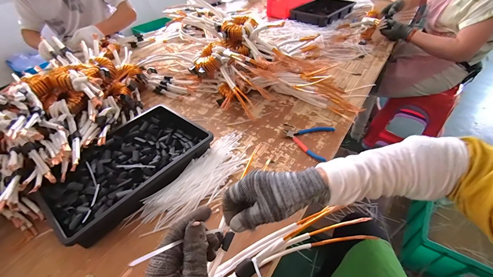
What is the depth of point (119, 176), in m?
0.56
